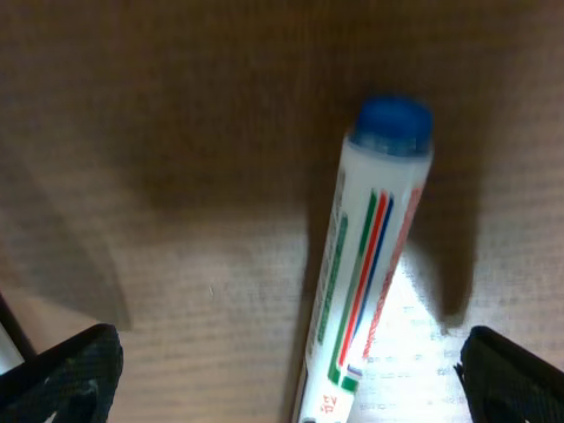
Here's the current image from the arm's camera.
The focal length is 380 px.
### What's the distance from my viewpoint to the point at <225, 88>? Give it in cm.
Estimated at 7.3 cm.

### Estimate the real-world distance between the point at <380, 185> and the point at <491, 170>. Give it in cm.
About 3.1 cm.

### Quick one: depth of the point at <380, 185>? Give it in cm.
Approximately 6.5 cm.

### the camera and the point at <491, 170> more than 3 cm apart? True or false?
true

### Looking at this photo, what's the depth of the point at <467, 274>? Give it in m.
It's about 0.092 m away.

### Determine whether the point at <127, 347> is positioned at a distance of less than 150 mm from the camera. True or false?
true

